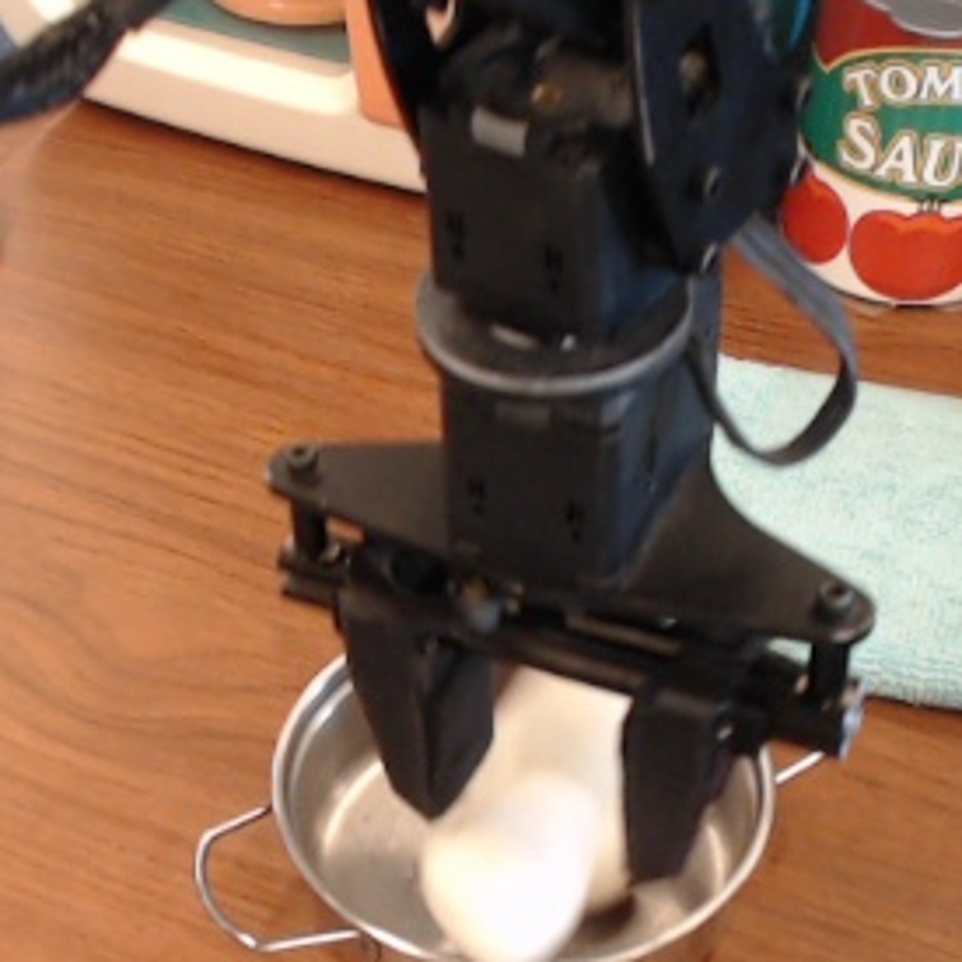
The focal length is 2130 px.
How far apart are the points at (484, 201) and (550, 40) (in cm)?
2.5
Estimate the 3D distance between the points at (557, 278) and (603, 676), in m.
0.082
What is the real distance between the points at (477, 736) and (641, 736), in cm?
5.8
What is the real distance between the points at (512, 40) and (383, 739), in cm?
12.9
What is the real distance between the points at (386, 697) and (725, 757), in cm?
6.1
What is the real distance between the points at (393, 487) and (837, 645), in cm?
7.8
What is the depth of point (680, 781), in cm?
34.2
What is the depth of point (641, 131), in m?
0.265
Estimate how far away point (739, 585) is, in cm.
32.6
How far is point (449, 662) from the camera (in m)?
0.367
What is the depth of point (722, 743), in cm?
33.3
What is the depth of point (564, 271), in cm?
28.5
